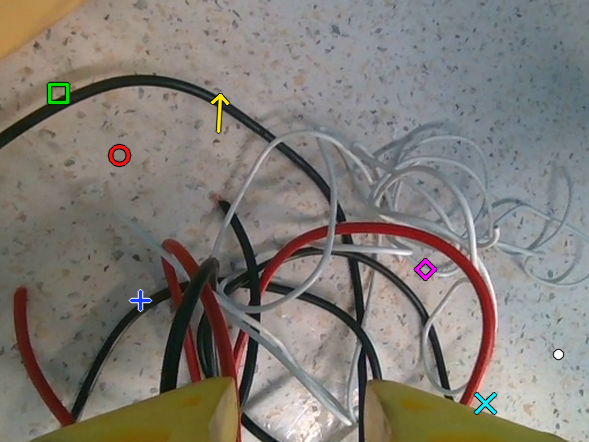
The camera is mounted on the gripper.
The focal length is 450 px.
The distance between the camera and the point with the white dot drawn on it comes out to 0.202 m.
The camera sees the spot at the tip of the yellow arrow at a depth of 0.157 m.
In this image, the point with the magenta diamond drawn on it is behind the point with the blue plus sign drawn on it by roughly 0.036 m.
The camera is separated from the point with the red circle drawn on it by 0.143 m.
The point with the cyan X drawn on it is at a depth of 0.185 m.
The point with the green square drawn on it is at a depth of 0.139 m.
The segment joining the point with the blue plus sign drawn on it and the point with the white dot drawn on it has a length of 0.183 m.
